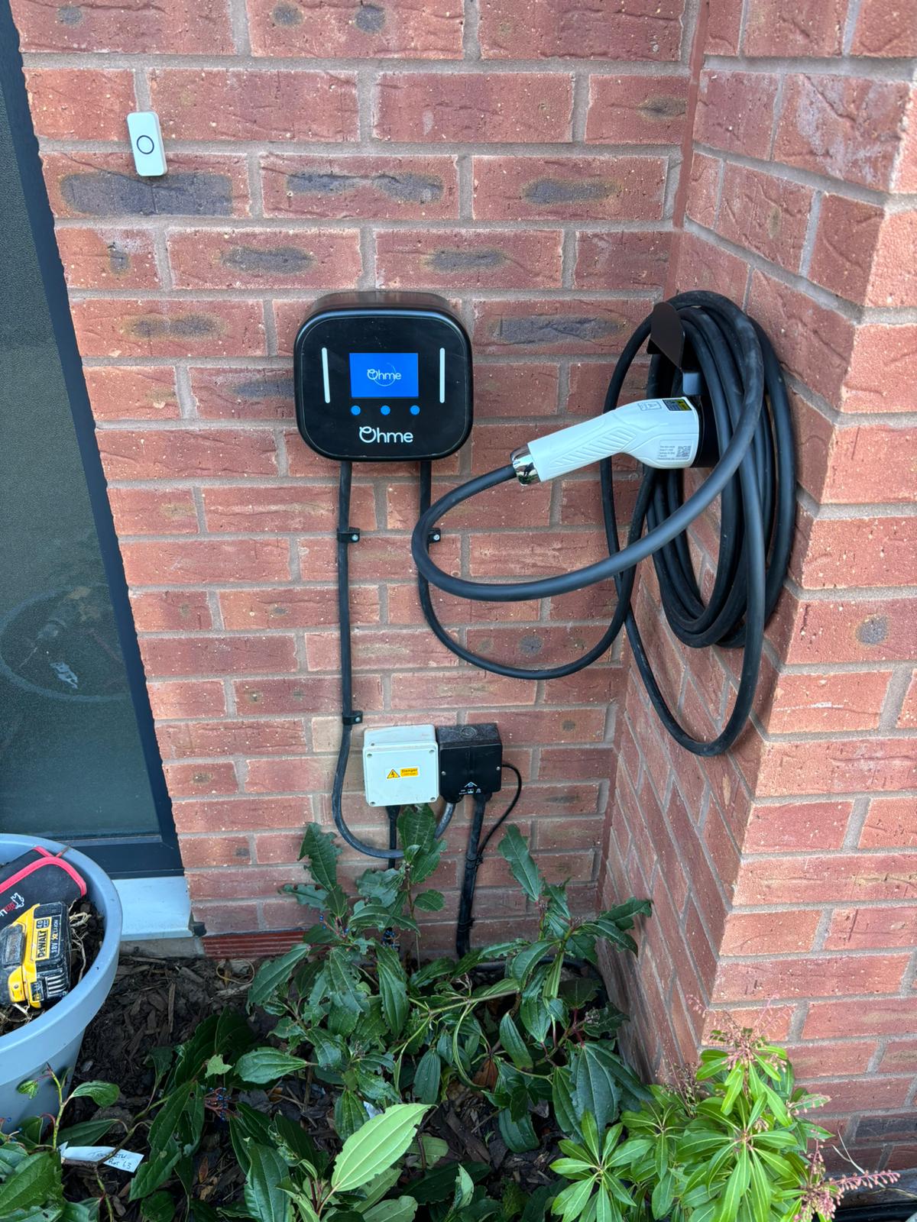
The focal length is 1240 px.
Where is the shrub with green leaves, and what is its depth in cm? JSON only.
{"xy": [440, 1001], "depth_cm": 166.6}
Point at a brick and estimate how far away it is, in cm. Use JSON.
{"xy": [144, 193], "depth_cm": 135.2}
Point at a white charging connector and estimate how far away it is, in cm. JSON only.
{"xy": [615, 435], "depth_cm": 115.2}
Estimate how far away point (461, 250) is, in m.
1.40
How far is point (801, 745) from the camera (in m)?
1.21
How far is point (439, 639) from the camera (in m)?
1.61
